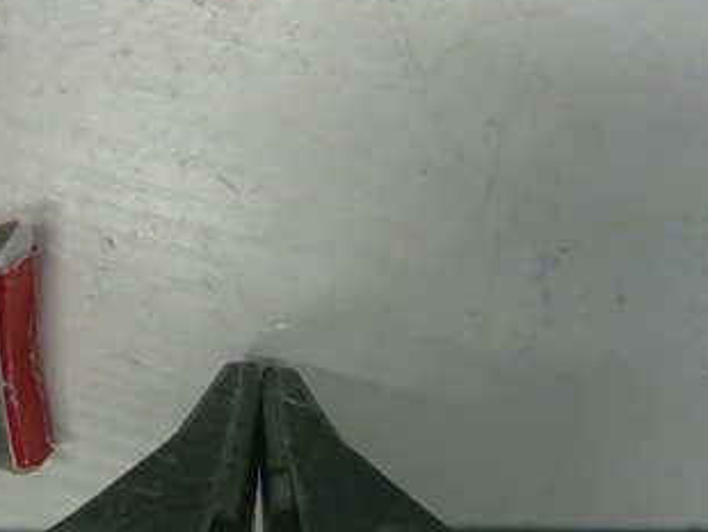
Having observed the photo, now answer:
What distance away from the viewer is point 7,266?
0.141m

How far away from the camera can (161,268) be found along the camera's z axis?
0.145 m

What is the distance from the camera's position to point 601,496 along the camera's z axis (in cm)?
14.9

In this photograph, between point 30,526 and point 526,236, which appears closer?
point 526,236

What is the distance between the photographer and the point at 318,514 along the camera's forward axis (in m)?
0.084

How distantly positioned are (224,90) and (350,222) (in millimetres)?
28

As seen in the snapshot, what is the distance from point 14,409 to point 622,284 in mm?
100

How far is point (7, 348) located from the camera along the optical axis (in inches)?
5.65

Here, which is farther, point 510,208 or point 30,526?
point 30,526

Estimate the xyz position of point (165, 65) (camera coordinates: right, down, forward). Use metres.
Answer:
(-0.029, -0.031, 0.137)

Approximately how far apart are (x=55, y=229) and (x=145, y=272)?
1.7cm

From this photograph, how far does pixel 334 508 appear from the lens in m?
0.086

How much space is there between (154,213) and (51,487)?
0.055m

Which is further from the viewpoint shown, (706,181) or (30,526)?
(30,526)

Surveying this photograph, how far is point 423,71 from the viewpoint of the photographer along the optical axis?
0.442ft

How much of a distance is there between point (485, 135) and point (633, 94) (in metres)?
0.022

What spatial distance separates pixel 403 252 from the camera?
0.465 feet

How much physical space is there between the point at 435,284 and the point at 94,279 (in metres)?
0.056

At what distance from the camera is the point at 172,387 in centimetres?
15.0

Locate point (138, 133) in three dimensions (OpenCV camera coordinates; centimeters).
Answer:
(-3.4, -2.1, 14.0)

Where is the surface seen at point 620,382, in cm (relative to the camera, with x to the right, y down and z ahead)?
(4.1, 1.8, 14.4)
